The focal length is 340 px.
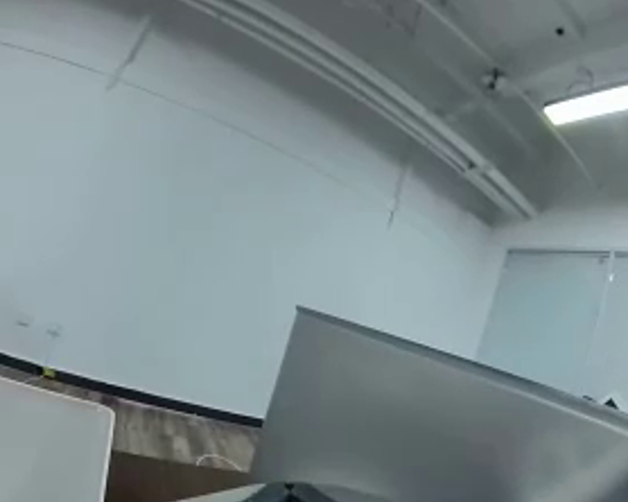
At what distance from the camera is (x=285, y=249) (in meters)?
2.577

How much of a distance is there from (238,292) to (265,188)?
2.613ft

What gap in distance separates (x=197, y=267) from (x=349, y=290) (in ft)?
4.052

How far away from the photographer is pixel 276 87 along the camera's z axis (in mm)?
2622

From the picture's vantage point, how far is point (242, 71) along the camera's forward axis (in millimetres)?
2505

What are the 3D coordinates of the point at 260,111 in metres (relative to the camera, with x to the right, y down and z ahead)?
(-0.387, -1.066, 2.551)

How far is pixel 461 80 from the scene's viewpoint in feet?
8.864

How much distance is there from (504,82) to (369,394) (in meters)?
2.623

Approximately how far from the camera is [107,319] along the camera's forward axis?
200.0 centimetres

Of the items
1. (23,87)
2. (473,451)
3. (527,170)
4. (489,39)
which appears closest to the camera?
(473,451)

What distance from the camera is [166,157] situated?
2.223 metres

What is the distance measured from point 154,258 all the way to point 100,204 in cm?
51.4

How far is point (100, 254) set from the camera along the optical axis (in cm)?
200.3

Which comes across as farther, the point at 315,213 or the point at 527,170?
the point at 527,170

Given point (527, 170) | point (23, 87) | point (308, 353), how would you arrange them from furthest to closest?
point (527, 170), point (23, 87), point (308, 353)

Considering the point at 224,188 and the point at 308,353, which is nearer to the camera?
the point at 308,353

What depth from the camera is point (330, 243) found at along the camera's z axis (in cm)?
274.9

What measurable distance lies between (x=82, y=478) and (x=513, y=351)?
340.8cm

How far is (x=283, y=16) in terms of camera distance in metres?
2.030

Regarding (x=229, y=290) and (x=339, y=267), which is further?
(x=339, y=267)

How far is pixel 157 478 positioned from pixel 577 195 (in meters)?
3.794

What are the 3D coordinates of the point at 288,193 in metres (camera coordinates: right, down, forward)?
(-0.194, -0.442, 2.611)

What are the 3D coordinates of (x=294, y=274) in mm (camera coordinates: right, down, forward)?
(-146, 179, 2599)
